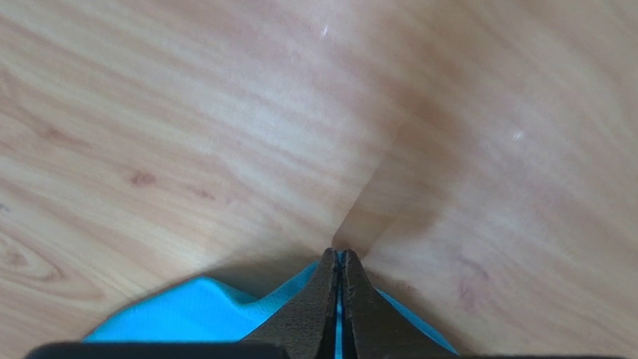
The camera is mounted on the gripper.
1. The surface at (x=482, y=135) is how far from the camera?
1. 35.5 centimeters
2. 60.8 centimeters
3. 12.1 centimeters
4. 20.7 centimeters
3.
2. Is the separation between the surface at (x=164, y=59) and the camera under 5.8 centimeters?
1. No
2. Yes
1.
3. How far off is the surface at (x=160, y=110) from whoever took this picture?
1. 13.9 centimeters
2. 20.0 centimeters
1.
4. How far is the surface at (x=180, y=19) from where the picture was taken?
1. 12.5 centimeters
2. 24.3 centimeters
1.
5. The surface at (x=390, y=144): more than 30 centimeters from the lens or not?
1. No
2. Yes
1.
